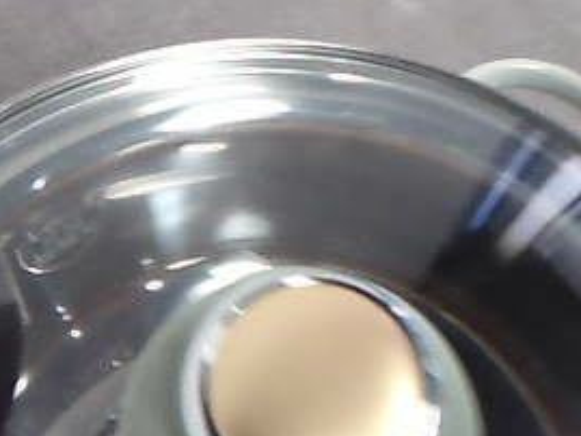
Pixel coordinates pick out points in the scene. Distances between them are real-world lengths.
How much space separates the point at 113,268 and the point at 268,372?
11.5cm

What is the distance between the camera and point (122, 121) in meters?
0.28

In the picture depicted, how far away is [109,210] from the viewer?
28.0cm

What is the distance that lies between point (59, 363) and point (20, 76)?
0.628 feet

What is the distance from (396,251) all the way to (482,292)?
29mm

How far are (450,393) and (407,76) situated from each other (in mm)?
119

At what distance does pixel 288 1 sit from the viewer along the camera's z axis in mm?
469

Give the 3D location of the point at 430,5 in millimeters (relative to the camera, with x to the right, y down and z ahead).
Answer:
(69, -105, 474)

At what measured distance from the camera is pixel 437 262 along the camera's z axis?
0.30m

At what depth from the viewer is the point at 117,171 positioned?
0.28 metres

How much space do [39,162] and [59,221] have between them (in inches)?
0.67

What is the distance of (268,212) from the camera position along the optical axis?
0.29 m

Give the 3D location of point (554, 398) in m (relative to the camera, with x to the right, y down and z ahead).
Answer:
(0.080, 0.054, 0.298)

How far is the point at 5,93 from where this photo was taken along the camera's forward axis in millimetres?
433

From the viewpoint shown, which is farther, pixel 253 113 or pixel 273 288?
pixel 253 113

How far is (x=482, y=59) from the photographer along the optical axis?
46.0cm

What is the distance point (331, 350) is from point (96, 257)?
4.63 inches

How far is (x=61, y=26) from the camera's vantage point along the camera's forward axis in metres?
0.45

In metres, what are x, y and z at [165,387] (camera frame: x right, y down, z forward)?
(-0.025, 0.033, 0.201)
